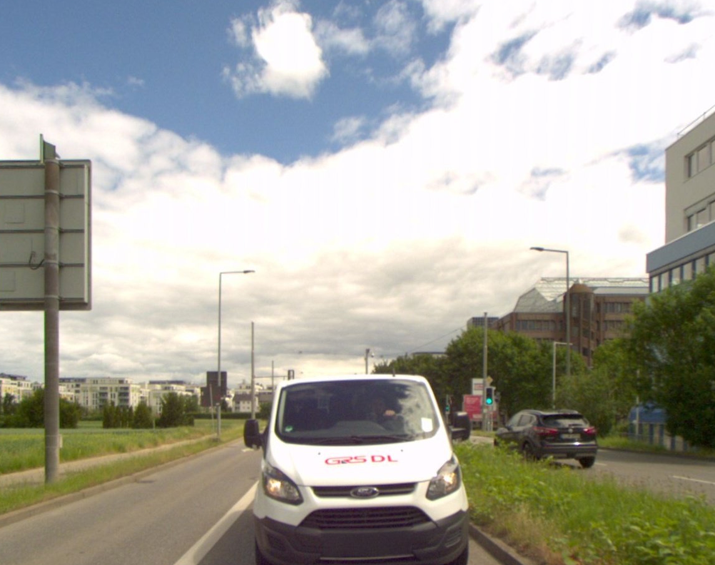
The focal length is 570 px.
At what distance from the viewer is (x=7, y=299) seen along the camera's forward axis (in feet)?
42.3

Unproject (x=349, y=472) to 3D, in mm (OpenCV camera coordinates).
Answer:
(-77, 1597, 4623)

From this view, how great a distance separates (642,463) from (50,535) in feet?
53.8

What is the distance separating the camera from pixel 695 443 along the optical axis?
62.7 ft

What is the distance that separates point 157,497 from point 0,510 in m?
3.28

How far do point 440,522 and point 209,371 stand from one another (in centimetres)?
3105

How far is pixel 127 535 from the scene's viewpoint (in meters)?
7.34

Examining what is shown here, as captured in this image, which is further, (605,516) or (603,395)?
(603,395)

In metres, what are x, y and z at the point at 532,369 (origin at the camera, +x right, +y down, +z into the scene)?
(20.99, 10.68, 69.57)

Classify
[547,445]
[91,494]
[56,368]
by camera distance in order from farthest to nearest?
[547,445] > [56,368] > [91,494]

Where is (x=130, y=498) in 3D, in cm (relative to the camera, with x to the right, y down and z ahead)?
(-474, 439, 1089)

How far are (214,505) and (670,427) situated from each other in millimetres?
16477

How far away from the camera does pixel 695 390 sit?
1853 centimetres

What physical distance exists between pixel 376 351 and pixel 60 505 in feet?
110

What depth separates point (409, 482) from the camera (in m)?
4.50

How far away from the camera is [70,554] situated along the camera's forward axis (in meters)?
6.36

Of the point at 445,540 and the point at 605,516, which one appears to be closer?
the point at 445,540

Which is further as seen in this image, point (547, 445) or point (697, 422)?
point (697, 422)

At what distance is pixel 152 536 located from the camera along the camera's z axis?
288 inches

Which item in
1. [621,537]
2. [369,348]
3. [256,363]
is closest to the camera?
[621,537]

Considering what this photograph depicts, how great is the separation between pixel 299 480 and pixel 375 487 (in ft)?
2.06

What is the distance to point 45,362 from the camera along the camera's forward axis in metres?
12.3

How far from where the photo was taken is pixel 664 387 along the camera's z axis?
20434 mm
